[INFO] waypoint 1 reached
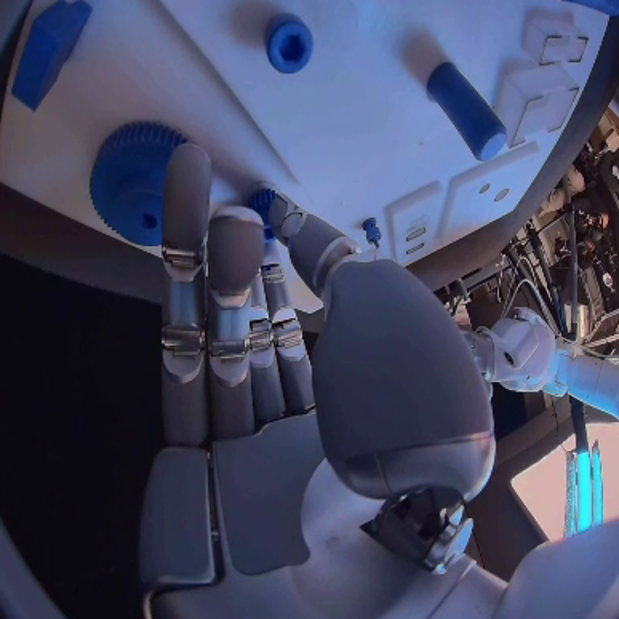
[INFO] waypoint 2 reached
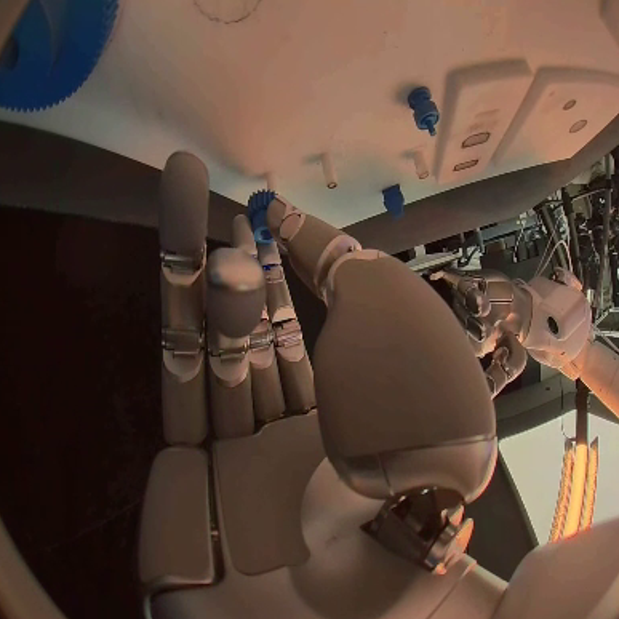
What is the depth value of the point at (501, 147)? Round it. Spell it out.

twelve centimetres

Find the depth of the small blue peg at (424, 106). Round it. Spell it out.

eight centimetres

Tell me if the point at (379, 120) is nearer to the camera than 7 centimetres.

no

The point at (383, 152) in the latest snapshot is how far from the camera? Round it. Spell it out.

thirteen centimetres

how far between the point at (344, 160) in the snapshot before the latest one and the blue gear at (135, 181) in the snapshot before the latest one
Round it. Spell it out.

ten centimetres

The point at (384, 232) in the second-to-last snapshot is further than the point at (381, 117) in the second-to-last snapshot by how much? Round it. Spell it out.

twelve centimetres

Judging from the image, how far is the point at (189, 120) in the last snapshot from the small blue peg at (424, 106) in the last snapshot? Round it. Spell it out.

twelve centimetres

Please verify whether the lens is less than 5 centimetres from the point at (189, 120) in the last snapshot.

no

